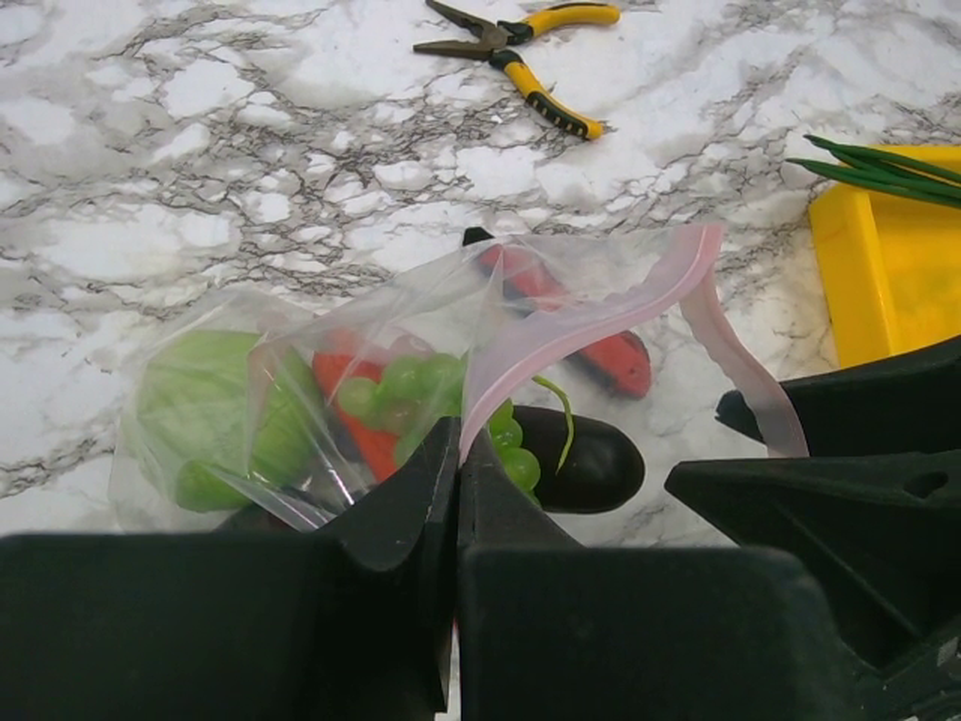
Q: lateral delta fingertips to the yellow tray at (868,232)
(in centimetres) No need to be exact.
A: 26 cm right
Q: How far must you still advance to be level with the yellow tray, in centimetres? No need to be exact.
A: 24 cm
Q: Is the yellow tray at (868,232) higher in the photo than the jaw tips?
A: yes
